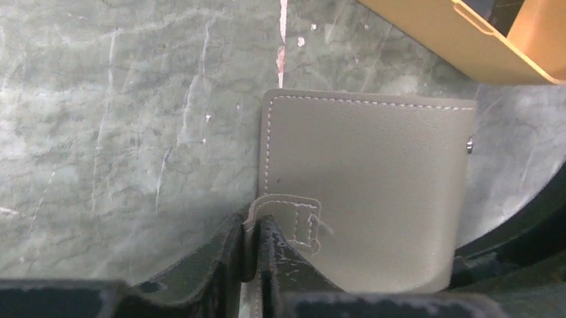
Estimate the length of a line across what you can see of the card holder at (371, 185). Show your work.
Physical size: about 8.0 cm
Edges: (258, 177), (461, 202)
Size in the image = sqrt((461 - 258)^2 + (202 - 177)^2) = 205 px
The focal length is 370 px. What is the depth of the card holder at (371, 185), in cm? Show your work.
Distance from the camera = focal length * physical size / size in the image = 370 * 8.0 / 205 = 14.4 cm
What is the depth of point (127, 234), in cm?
14.1
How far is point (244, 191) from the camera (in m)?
0.159
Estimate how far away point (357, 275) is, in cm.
14.5
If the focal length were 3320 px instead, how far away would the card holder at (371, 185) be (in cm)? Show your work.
Distance from the camera = focal length * physical size / size in the image = 3320 * 8.0 / 205 = 129.6 cm
